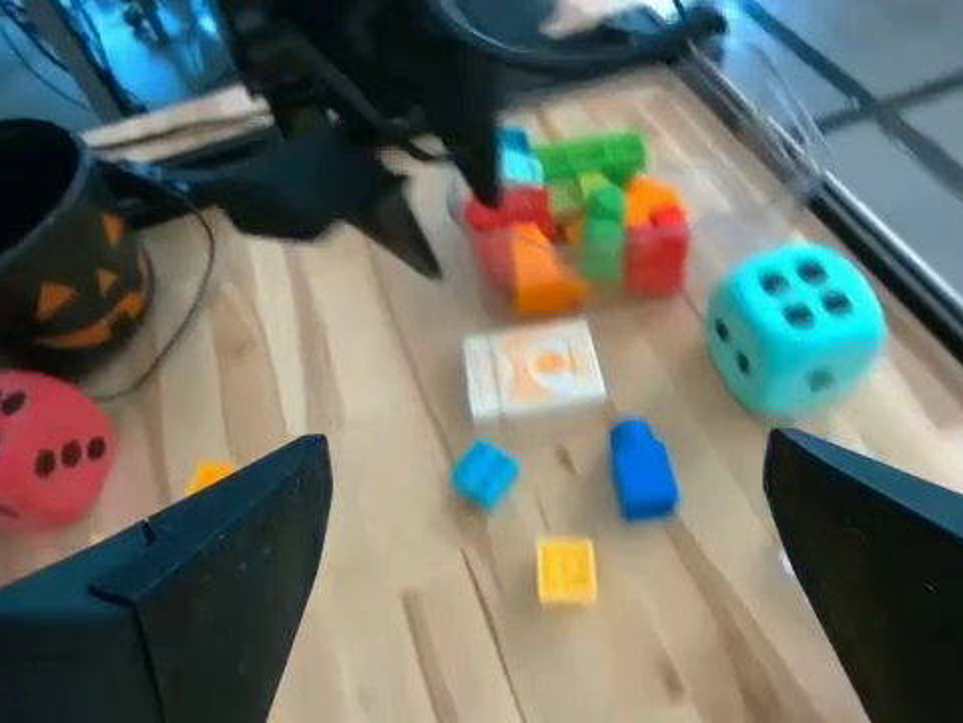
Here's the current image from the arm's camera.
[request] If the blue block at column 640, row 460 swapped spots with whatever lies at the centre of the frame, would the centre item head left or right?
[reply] Right.
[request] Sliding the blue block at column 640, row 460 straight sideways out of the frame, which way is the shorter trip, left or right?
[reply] Right.
